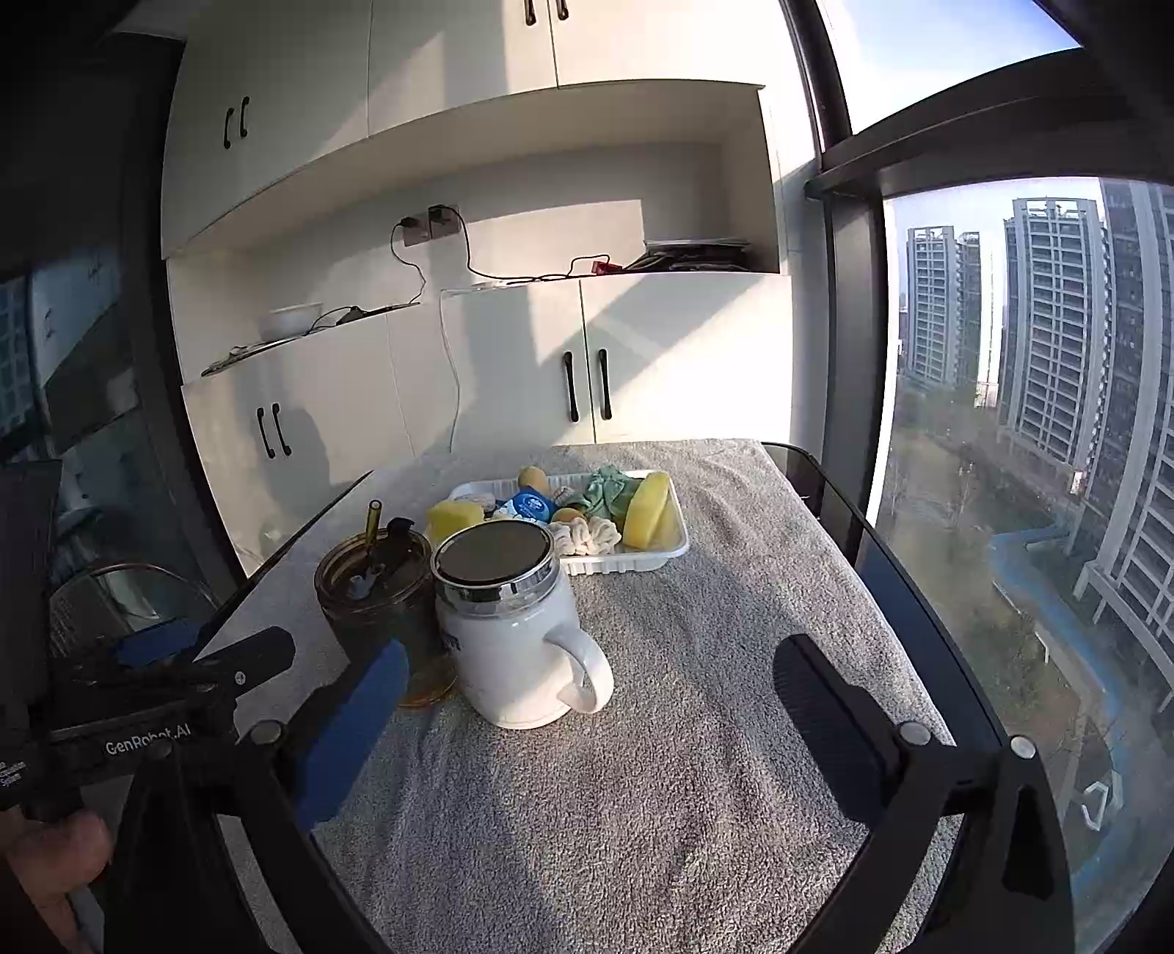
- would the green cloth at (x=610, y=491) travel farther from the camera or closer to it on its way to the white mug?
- Closer
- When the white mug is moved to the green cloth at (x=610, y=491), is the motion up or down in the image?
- Up
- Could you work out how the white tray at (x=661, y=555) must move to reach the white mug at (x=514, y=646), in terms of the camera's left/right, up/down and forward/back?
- Left 106 mm, then down 36 mm, then back 154 mm
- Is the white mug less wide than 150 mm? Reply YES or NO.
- YES
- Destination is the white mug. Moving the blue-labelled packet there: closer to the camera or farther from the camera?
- Closer
